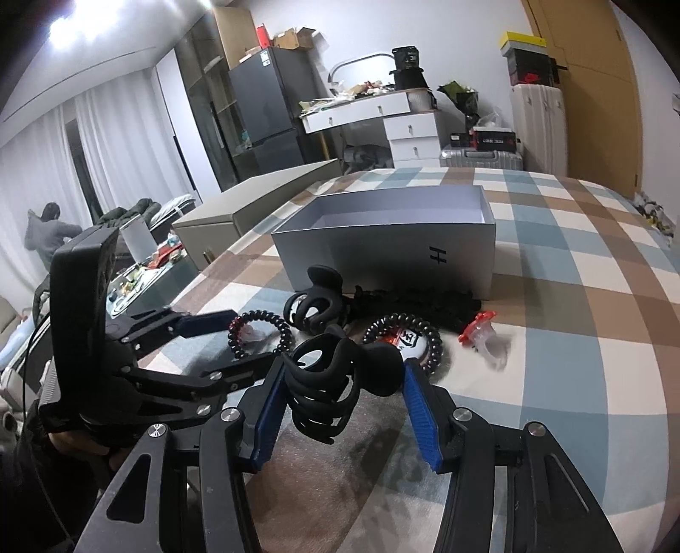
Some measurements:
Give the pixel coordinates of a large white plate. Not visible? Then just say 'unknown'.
unknown
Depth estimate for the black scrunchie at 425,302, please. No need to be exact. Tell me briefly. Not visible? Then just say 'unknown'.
Close to 180 millimetres.
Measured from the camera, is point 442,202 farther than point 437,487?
Yes
